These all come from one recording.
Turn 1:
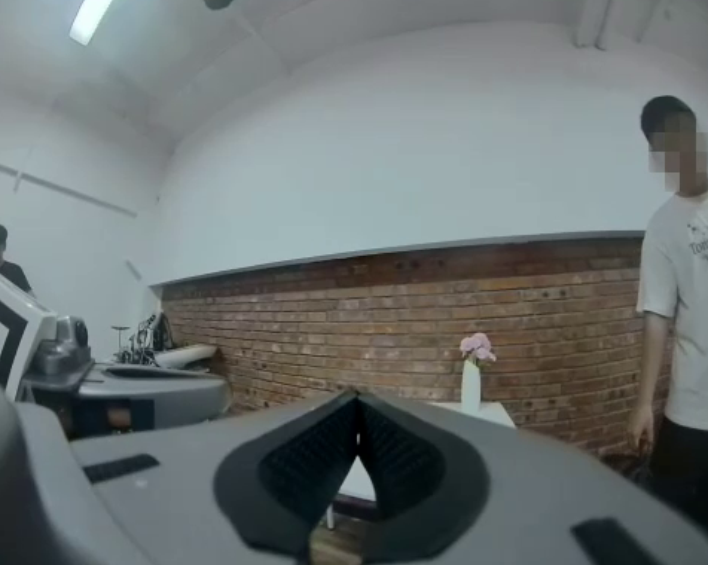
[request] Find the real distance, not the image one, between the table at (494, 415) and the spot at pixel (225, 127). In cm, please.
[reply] about 262.4 cm
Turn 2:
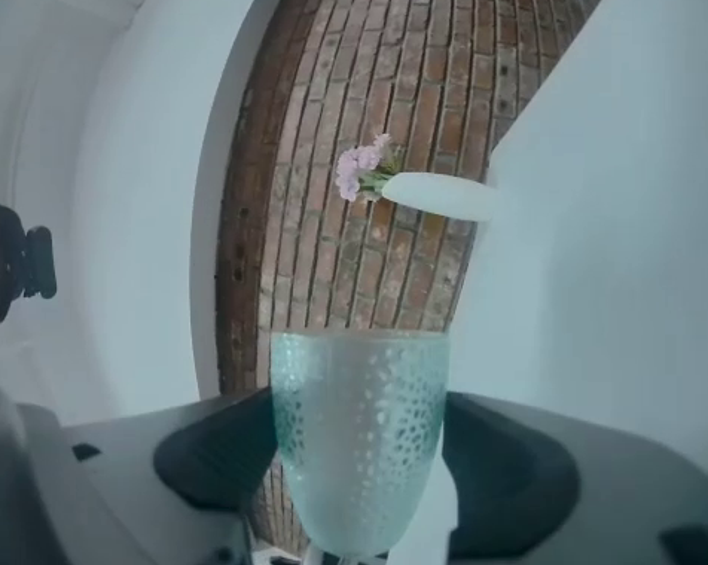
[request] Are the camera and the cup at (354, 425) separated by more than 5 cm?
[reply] yep
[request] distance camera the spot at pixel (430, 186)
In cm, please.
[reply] about 35.8 cm
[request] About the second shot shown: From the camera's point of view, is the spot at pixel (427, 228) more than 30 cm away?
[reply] yep
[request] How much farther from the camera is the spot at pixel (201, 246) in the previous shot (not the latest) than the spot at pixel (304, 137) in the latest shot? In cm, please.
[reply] 88.7 cm
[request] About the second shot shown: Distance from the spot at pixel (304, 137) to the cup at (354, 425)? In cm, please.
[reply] about 63.2 cm
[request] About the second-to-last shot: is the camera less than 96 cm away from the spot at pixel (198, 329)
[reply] nope
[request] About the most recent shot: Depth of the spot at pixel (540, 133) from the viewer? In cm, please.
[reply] about 18.6 cm
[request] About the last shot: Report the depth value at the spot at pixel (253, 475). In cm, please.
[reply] about 6.5 cm
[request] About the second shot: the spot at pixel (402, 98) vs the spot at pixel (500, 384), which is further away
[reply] the spot at pixel (402, 98)
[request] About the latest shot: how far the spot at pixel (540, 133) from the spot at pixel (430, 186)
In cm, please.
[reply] about 19.2 cm
